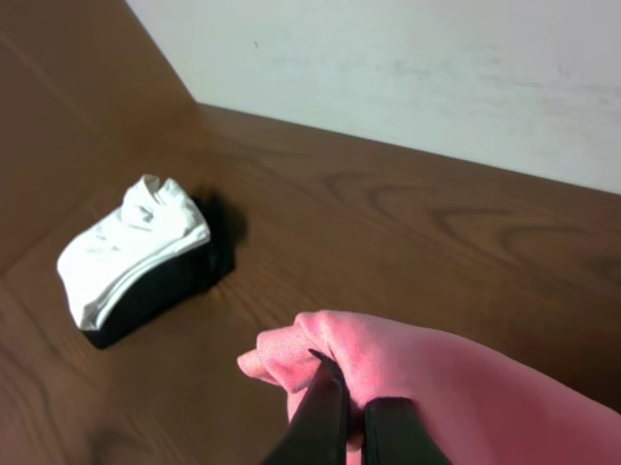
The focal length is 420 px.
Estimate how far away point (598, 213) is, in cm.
48.9
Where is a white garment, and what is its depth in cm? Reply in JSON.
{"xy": [154, 227], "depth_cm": 60.3}
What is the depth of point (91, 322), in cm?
56.3
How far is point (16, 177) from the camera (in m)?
0.783
